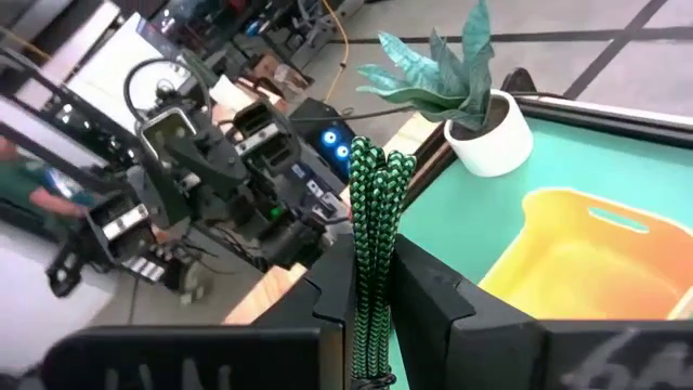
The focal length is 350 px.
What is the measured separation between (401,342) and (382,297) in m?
0.012

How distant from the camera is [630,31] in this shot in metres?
1.525

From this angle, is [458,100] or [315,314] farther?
[458,100]

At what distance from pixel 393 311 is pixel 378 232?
0.077ft

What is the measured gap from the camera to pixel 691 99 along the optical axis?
3.918ft

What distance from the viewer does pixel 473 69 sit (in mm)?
381

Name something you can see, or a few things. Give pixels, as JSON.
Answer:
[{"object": "dark green cable", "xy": [371, 206]}]

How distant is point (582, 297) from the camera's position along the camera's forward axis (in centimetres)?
32.6

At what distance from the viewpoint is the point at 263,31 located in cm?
386.2

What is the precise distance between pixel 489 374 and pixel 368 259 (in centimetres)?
4.5

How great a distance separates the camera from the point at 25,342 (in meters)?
3.405

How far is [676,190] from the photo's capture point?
33.2cm

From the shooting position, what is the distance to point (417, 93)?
397 mm

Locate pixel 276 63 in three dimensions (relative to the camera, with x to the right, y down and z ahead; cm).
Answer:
(-79.4, -151.0, 413.3)

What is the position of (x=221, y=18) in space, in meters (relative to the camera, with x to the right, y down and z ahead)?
(-1.323, -1.864, 3.773)

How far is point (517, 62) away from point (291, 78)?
2.664 m

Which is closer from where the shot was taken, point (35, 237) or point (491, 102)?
point (491, 102)

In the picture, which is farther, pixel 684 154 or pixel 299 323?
pixel 684 154
